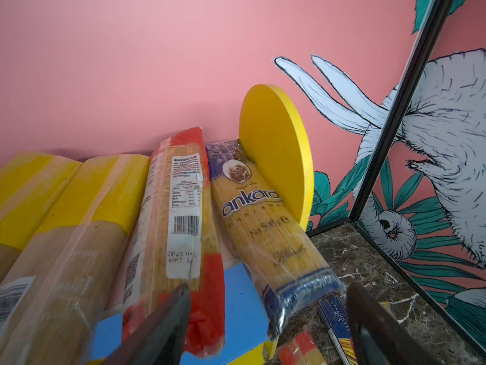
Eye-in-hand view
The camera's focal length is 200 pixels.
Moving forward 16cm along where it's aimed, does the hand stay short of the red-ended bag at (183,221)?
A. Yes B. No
B
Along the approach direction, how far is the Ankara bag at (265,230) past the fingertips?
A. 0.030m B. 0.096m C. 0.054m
B
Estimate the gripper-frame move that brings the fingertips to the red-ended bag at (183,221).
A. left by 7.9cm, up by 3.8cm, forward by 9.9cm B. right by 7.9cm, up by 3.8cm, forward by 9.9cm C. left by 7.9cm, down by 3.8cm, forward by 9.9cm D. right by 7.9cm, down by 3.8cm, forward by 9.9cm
C
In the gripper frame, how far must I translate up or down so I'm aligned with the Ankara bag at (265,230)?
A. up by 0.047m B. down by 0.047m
B
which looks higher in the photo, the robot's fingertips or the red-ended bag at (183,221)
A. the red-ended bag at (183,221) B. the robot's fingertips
A
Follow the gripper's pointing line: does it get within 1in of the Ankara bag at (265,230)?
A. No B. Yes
A
